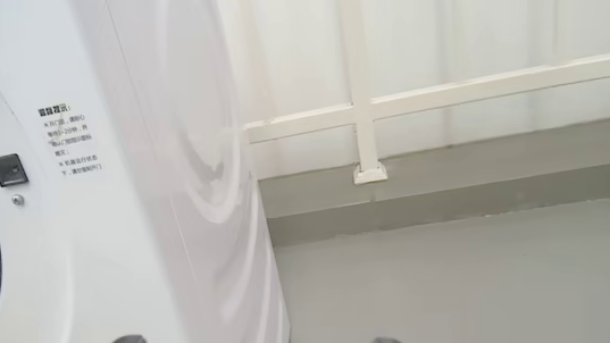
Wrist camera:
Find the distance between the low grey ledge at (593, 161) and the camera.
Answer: Somewhere near 1.21 metres.
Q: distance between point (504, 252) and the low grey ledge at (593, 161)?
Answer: The distance is about 0.29 metres.
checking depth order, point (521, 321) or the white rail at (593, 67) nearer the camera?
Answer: Point (521, 321) is in front.
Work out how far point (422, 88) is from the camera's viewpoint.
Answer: That's 1.34 metres.
